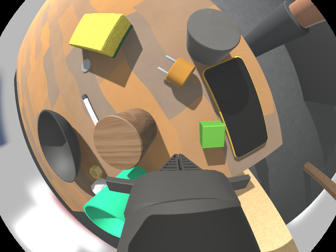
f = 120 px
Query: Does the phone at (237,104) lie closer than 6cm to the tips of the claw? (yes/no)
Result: no
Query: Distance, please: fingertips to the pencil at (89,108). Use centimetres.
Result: 16.5cm in a straight line.
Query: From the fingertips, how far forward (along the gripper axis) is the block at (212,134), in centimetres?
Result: 1.4cm forward.
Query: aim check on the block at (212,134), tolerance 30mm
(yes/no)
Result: no
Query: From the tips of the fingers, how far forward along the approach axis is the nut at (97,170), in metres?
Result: 0.048m or so.
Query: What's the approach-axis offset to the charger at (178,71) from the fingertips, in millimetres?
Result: 29mm more.
